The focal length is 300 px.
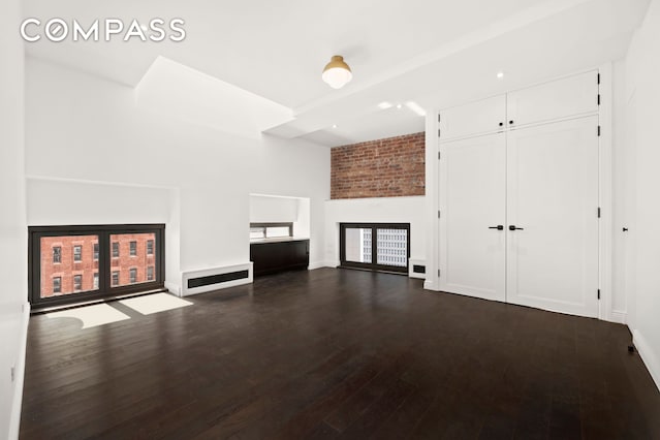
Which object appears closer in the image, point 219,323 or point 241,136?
point 219,323

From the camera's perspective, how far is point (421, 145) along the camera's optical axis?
5.68 m

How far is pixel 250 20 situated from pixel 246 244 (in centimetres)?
349

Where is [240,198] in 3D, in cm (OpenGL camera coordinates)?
(-154, 36, -514)

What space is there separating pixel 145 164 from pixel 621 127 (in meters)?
5.56

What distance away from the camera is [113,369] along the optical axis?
7.31 ft

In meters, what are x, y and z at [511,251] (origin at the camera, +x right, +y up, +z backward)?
(2.32, -0.40, -3.82)

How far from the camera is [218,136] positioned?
15.7 feet

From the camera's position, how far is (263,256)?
5.77m

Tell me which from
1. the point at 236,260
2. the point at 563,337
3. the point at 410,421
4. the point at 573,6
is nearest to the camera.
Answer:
the point at 410,421

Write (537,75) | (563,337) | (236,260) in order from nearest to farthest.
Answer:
(563,337) → (537,75) → (236,260)

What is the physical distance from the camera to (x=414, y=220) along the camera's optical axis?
18.6ft

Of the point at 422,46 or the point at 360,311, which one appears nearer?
the point at 422,46

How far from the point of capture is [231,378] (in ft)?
6.92

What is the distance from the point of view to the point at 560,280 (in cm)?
350

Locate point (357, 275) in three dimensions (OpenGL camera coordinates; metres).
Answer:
(0.54, -1.06, -5.76)

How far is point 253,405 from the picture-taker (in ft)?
5.95

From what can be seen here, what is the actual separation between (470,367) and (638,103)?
2689 millimetres

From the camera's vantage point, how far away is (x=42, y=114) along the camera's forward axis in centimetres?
319

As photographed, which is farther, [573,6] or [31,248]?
[31,248]

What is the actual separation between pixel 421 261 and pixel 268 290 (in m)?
2.82

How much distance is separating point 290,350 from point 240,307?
1465 mm

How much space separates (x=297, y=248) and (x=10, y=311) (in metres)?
4.86
